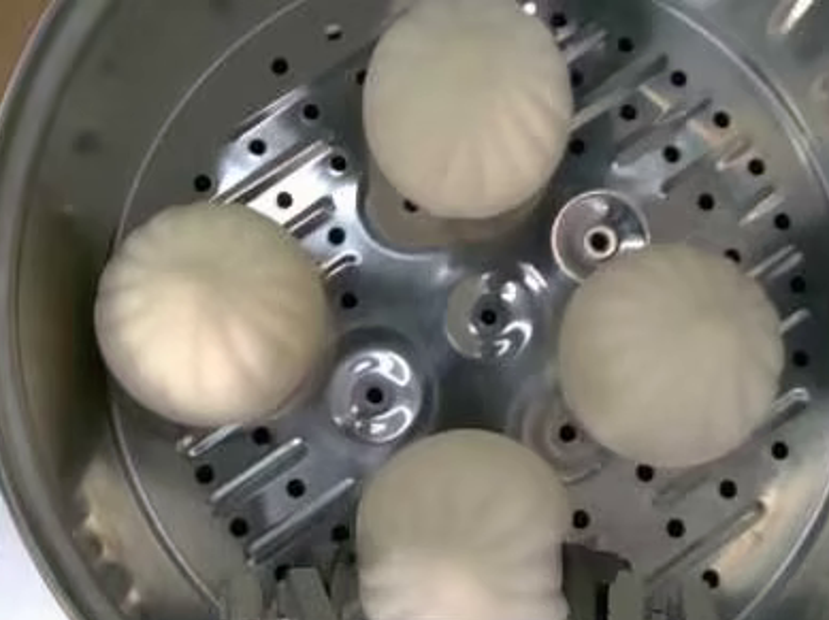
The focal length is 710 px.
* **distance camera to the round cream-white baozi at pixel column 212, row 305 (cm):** 21.5
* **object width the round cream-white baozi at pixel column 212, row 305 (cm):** 7.0
